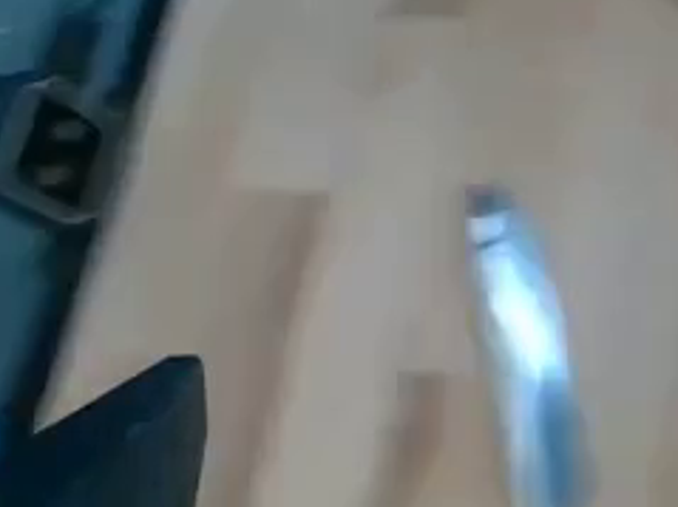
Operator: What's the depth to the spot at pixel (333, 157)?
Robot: About 13.1 inches
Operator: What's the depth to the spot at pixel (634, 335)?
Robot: About 10.4 inches
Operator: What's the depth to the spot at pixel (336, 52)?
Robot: About 13.8 inches
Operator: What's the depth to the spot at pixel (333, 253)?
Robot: About 12.6 inches
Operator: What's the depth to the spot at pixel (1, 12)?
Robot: About 74.6 inches
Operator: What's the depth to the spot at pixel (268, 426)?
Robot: About 12.1 inches
